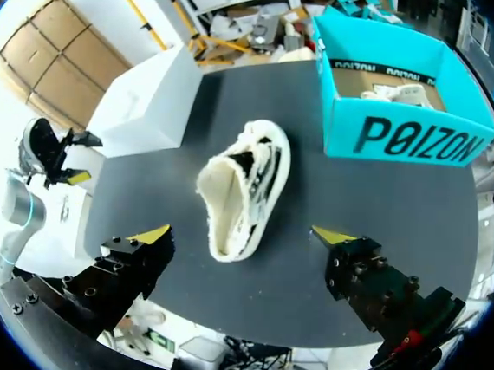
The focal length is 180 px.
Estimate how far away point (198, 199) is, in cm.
37.3
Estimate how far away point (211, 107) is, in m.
0.476
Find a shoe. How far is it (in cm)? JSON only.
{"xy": [242, 185], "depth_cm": 23.3}
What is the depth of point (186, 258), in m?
0.324
